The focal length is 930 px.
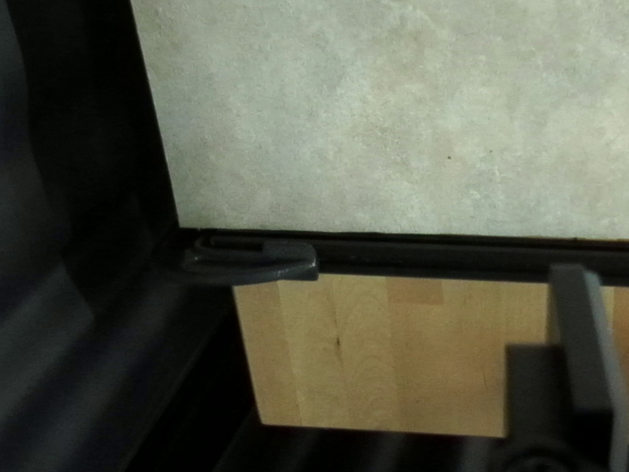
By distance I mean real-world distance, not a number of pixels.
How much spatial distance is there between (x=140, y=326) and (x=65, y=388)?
5.19 inches

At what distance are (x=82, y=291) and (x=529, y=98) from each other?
1.519ft

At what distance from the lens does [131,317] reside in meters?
0.910

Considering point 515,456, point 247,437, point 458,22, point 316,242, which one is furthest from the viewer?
point 247,437

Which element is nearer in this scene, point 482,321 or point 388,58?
point 388,58

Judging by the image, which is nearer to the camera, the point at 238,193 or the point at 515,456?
the point at 515,456

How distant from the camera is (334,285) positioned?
1.926ft

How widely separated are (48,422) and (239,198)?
0.332 meters

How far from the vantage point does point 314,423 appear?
0.645m

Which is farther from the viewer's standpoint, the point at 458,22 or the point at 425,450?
the point at 425,450

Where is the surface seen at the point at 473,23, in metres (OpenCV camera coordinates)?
(0.083, -0.110, 0.483)

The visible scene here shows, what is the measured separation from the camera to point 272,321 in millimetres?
615

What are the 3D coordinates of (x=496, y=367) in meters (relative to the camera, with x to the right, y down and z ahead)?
(0.117, 0.084, 0.581)

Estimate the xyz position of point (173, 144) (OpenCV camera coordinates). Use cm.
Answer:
(-8.0, -5.3, 56.7)

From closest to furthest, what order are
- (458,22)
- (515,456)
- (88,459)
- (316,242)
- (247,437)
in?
(515,456)
(458,22)
(316,242)
(88,459)
(247,437)

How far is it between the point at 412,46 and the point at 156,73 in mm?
147

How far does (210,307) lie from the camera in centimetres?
110.0

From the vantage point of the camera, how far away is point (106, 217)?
0.830m

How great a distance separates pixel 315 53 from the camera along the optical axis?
1.688ft

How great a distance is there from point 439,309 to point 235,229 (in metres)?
0.134

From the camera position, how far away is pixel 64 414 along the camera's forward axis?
81.5cm

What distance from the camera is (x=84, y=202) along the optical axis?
791mm

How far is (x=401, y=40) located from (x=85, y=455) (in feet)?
1.752
